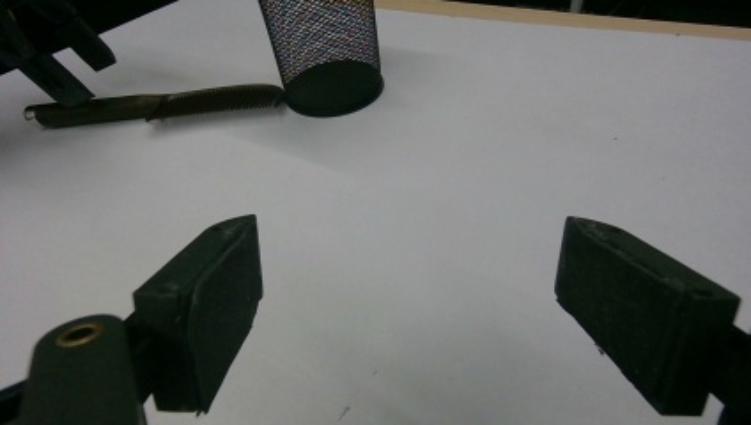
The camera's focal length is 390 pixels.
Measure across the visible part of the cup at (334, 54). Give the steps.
True size ≈ 7.5 cm
Edge pixels: (277, 60), (378, 50)
Size in pixels = √((378 - 277)² + (60 - 50)²) = 101 px
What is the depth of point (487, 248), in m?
0.199
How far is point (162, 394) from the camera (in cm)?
6.5
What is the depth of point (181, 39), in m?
0.444
